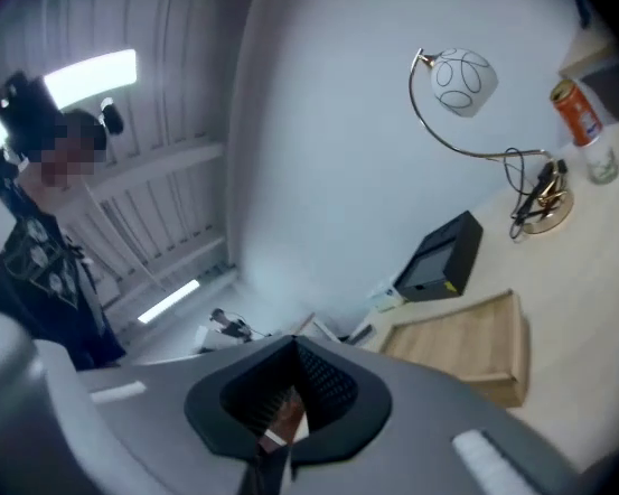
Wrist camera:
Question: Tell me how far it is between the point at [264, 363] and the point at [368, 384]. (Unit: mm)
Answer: About 48 millimetres, straight-line.

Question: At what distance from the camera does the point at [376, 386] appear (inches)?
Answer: Depth: 1.9 inches.

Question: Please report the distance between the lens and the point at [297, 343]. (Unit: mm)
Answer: I'd estimate 91 millimetres.

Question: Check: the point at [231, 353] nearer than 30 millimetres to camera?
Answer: no

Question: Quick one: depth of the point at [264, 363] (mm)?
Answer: The camera is 69 millimetres from the point at [264, 363].

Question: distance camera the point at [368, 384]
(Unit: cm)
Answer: The point at [368, 384] sits about 5.1 centimetres away.

